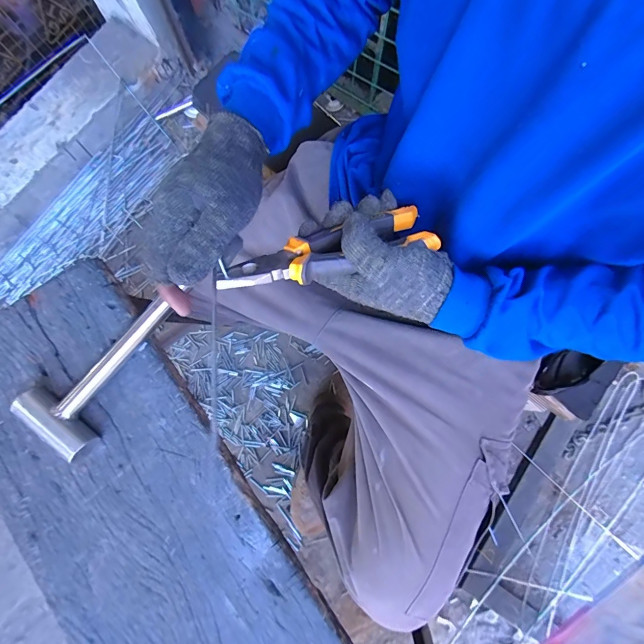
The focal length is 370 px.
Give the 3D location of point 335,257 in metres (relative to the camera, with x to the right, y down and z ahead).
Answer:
(0.012, -0.056, 0.318)

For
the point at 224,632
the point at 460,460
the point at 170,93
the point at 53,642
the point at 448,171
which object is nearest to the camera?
the point at 448,171

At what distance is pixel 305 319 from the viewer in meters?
0.459

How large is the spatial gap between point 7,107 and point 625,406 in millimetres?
1556

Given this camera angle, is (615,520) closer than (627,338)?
No

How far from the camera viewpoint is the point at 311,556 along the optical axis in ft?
2.598

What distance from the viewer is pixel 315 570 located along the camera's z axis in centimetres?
78.4

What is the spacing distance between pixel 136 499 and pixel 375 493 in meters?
0.277

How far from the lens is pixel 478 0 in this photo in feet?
0.634

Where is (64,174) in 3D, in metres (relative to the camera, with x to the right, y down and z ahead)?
(-0.606, -0.347, 0.867)

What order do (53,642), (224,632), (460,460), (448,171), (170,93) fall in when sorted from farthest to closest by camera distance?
(170,93) > (53,642) > (224,632) > (460,460) > (448,171)

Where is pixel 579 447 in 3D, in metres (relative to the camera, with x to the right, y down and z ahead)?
(0.569, 0.278, 0.815)

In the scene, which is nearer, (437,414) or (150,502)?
(437,414)

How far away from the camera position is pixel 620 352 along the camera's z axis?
0.303 metres

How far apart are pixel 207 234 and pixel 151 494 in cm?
32.7

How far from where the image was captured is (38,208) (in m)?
0.871

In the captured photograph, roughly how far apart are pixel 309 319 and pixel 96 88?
838 mm

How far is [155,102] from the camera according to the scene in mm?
927

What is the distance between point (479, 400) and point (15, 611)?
1.030 m

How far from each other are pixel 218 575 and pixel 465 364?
36.3 centimetres

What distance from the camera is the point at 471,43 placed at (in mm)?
211

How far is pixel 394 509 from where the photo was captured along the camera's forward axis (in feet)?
1.164
